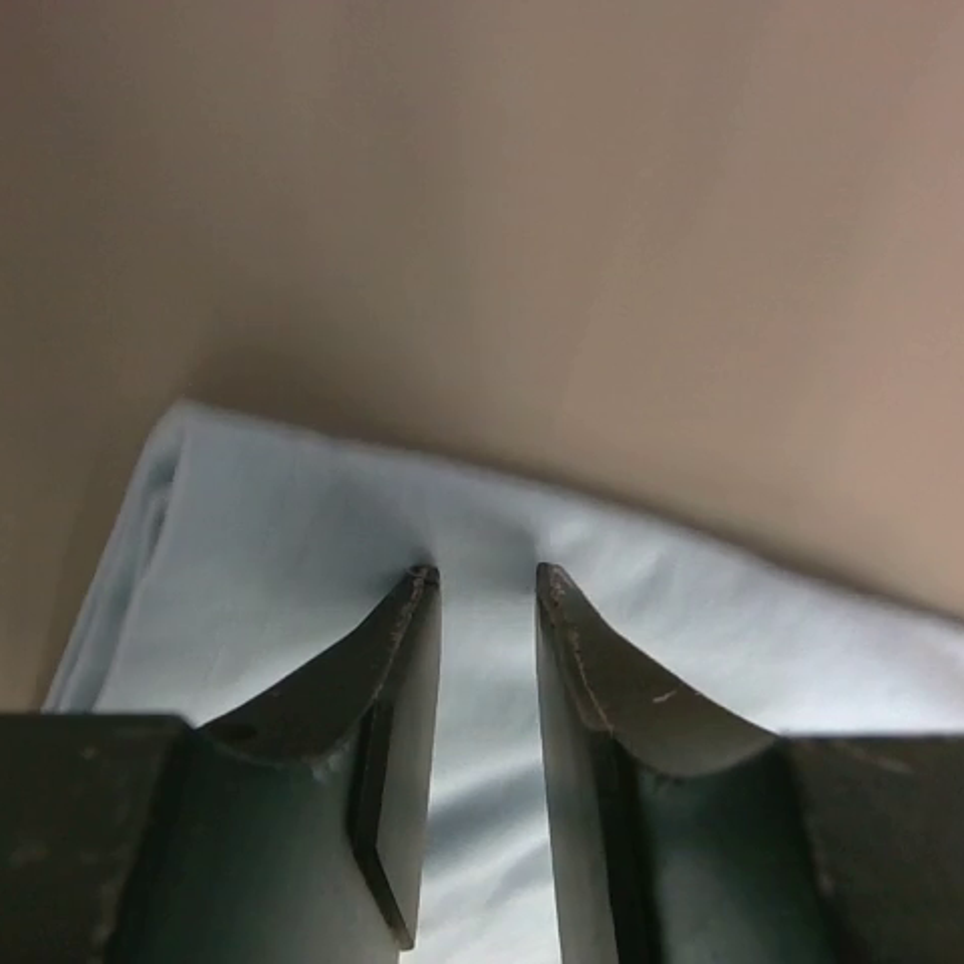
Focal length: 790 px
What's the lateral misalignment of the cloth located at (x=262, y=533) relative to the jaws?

left: 3.8 cm

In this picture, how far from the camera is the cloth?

approx. 13.3 cm

